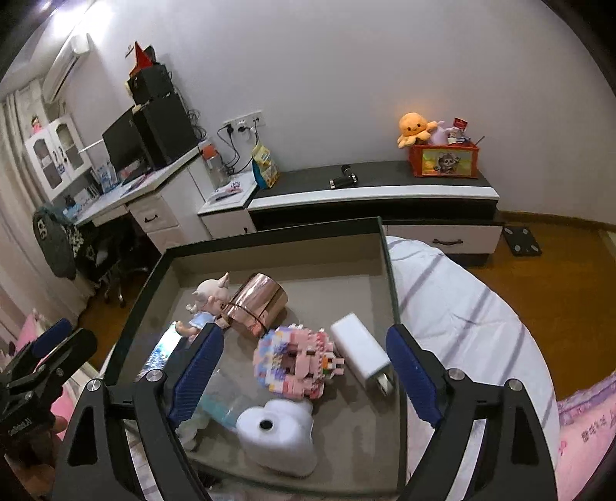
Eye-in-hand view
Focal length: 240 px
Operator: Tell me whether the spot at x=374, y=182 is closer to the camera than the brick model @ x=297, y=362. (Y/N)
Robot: N
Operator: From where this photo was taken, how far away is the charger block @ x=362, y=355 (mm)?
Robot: 153 millimetres
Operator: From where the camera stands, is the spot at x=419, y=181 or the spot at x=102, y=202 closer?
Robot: The spot at x=419, y=181
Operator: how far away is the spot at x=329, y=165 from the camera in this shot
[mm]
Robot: 1233 millimetres
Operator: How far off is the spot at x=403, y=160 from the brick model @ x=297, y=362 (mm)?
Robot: 1257 millimetres
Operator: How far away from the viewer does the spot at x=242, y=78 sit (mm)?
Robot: 937 millimetres
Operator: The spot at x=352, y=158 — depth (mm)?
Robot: 1180 millimetres
